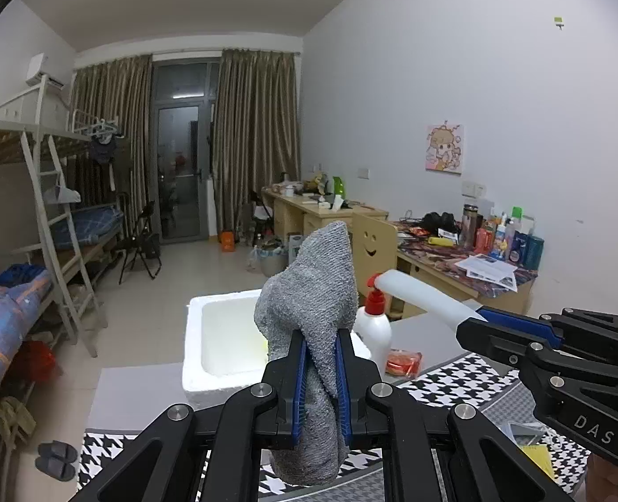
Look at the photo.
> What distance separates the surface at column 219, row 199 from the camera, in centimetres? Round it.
Roughly 346 centimetres.
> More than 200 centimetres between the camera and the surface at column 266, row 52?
Yep
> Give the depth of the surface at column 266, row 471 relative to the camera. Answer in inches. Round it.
About 10 inches.
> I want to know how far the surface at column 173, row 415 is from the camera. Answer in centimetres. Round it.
The depth is 6 centimetres.
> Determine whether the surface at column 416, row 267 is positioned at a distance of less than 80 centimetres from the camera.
Nope
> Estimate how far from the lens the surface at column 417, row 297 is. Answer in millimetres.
It's roughly 158 millimetres from the lens.
